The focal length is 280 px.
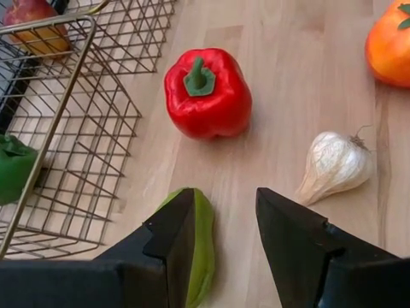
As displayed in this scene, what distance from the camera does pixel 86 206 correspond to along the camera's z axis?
31.1 centimetres

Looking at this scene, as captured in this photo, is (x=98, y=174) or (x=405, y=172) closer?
(x=405, y=172)

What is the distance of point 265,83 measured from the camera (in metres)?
0.300

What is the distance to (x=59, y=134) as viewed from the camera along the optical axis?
37.3 centimetres

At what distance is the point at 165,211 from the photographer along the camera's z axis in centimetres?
8.4

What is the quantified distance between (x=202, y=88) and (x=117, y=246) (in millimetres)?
188

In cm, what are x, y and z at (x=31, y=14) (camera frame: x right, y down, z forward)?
(-24.1, -19.2, 37.5)

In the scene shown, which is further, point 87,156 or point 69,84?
point 87,156

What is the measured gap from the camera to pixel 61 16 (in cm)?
25.2

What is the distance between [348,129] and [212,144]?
0.128 metres

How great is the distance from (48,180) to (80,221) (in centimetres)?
8.3

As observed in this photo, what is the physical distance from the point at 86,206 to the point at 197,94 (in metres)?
0.185

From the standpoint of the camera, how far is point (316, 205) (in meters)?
0.235

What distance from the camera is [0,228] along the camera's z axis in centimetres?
33.9

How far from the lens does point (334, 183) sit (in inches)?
8.33

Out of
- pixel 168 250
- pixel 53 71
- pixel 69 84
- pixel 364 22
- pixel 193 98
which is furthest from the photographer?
pixel 53 71

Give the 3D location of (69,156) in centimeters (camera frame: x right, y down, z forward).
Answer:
(-17.2, 0.4, 34.5)
